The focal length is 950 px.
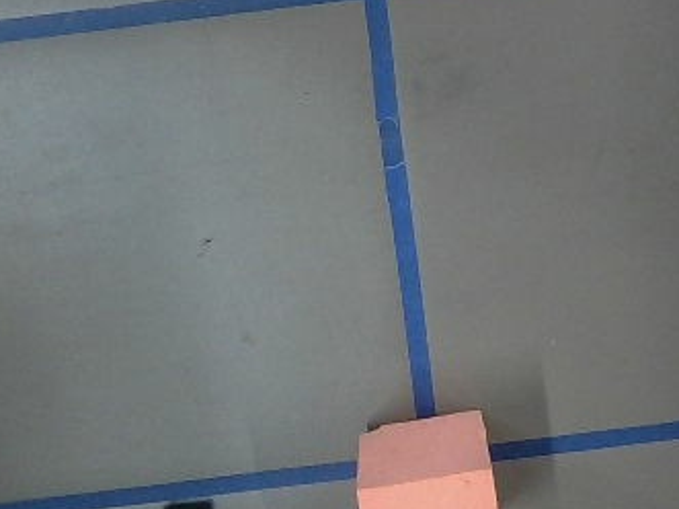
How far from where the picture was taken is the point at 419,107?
43.5 cm

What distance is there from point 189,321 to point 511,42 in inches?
8.09

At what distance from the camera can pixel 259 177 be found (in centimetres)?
45.1

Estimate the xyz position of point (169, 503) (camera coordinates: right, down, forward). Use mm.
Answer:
(-86, 127, 512)

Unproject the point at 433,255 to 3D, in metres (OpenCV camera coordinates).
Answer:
(0.046, 0.001, 0.458)

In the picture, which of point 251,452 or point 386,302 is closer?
point 386,302

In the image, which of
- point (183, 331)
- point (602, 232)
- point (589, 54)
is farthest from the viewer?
point (183, 331)

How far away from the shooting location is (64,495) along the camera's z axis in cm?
51.2

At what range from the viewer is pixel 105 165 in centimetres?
45.4

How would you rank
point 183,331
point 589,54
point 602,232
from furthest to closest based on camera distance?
point 183,331, point 602,232, point 589,54

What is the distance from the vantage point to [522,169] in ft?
1.45

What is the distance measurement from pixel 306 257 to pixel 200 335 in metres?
0.07

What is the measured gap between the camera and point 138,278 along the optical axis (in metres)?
0.47

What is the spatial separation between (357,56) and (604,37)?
0.11 meters

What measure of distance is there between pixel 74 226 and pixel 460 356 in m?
0.20

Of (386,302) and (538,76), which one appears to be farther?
(386,302)

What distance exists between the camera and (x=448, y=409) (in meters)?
0.48

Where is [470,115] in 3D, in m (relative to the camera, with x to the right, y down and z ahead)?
(0.061, -0.064, 0.435)

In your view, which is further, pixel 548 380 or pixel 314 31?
pixel 548 380

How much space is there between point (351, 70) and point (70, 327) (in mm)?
187

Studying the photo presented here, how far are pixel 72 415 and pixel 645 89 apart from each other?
1.058 feet

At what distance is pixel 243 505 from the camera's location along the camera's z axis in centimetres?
50.8

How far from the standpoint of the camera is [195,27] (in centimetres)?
43.1
